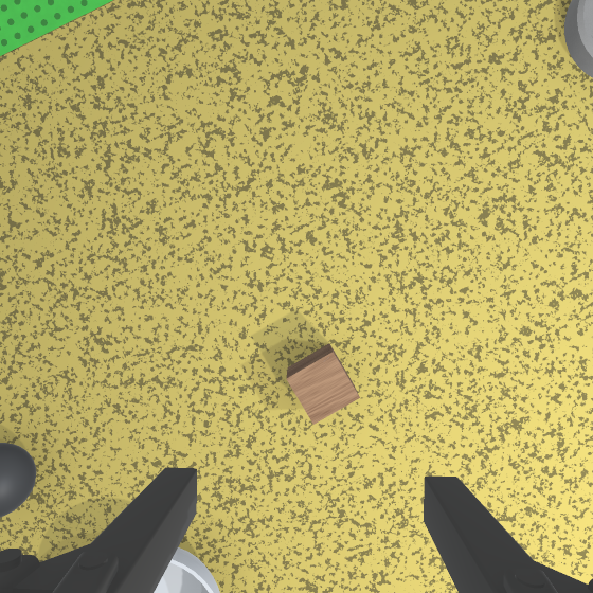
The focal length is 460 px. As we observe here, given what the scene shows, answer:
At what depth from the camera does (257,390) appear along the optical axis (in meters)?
0.384

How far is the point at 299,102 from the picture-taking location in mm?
371

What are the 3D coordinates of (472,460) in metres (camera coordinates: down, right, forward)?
(0.138, 0.149, 0.386)

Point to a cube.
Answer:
(321, 383)

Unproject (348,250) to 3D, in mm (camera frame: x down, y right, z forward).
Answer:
(-38, 43, 377)

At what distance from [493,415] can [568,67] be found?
289 millimetres

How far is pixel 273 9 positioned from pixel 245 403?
0.323 meters

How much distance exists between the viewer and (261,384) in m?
0.384

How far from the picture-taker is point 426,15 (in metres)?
0.366

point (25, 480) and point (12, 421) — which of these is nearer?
point (25, 480)

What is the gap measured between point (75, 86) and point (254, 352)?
261mm

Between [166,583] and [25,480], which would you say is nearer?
[25,480]

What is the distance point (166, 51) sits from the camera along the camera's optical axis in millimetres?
370

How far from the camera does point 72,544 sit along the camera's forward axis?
39.4cm

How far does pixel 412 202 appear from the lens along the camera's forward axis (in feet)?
1.228

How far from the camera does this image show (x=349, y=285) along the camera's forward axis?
1.242 feet

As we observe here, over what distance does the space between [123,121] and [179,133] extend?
0.047 meters
